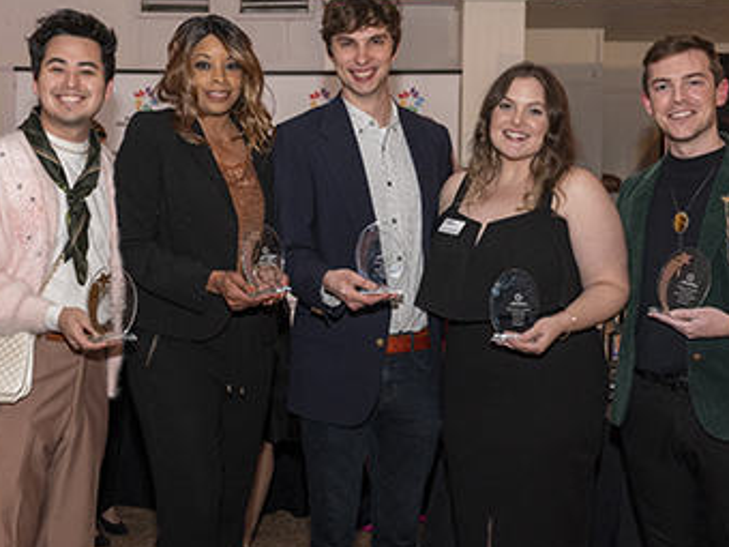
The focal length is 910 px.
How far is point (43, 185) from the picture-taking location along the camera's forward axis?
2.22 m

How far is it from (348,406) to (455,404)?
278mm

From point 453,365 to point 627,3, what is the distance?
6723 mm

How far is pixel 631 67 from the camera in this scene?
10490 mm

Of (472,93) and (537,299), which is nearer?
(537,299)

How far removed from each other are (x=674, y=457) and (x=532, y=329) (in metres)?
0.61

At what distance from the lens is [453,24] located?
8985 millimetres

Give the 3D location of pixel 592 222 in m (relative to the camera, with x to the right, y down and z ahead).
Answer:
(0.57, -0.13, 2.36)

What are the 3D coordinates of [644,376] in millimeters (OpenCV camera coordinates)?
(744, 275, 2517)

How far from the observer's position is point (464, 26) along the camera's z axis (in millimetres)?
7621

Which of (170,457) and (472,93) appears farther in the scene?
(472,93)

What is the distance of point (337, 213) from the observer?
2449mm

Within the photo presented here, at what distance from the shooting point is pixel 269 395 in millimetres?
2579

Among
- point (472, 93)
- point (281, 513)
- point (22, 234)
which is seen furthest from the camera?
point (472, 93)

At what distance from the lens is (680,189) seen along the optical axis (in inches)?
100

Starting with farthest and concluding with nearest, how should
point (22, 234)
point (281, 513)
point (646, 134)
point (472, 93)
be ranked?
point (646, 134) > point (472, 93) > point (281, 513) > point (22, 234)

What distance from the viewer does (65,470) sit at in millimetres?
2298

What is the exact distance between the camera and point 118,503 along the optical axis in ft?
14.8

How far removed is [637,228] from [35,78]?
1.67 meters

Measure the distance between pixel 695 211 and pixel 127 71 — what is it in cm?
596

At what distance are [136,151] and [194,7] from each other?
6.90m

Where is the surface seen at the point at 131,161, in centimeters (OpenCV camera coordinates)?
(-62, -30, 238)
